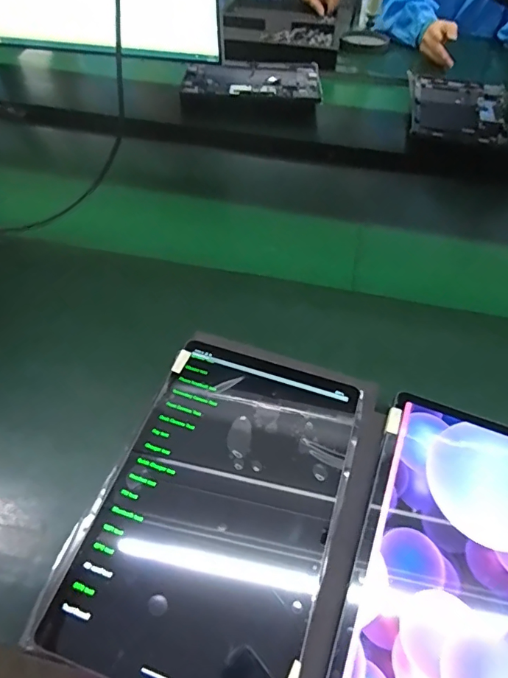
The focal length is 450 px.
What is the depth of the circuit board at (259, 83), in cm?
85.0
